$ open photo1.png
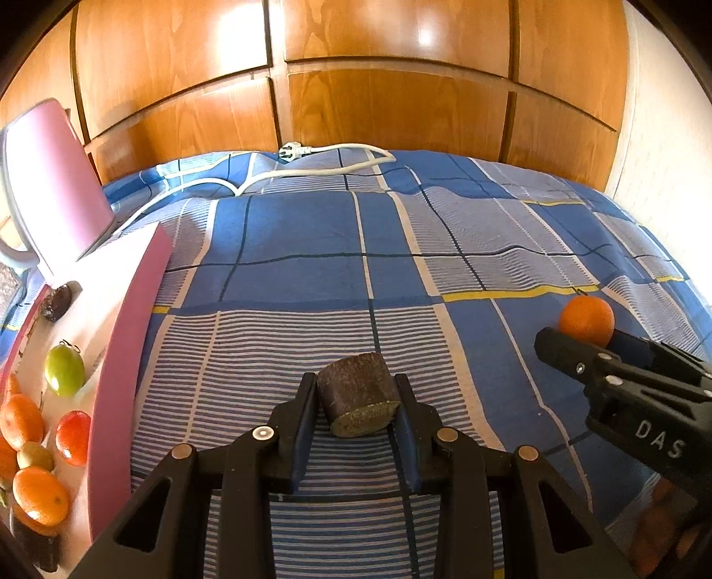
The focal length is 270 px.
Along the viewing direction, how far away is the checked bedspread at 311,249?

approx. 0.198 m

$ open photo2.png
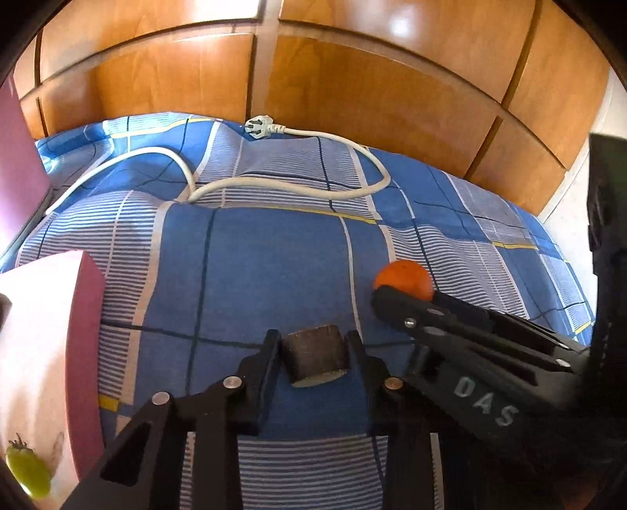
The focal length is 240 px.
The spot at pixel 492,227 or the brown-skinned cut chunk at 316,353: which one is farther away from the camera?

the spot at pixel 492,227

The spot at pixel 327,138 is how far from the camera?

approx. 0.253 m

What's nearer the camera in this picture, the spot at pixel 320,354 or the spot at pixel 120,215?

the spot at pixel 320,354

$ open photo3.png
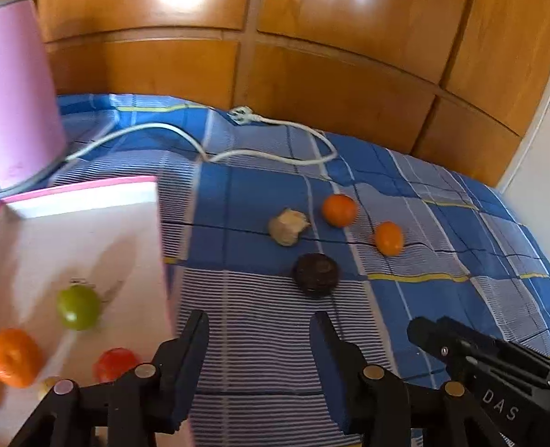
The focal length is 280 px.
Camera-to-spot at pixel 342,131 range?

approx. 0.515 m

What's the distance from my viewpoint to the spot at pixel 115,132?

approx. 0.341 m

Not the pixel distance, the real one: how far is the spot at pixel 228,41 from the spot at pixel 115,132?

approx. 0.225 m

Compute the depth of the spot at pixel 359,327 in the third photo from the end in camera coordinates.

approx. 0.150 m

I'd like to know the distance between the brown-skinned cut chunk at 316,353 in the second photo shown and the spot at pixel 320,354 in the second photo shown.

approx. 0.002 m

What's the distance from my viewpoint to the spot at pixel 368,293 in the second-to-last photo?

approx. 0.159 m

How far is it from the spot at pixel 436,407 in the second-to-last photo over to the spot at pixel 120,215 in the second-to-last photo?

approx. 0.211 m

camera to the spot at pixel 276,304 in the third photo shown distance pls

approx. 0.221 m

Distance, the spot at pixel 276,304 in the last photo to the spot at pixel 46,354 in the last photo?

approx. 0.186 m

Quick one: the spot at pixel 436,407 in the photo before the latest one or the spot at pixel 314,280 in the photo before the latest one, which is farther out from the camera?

the spot at pixel 314,280 in the photo before the latest one

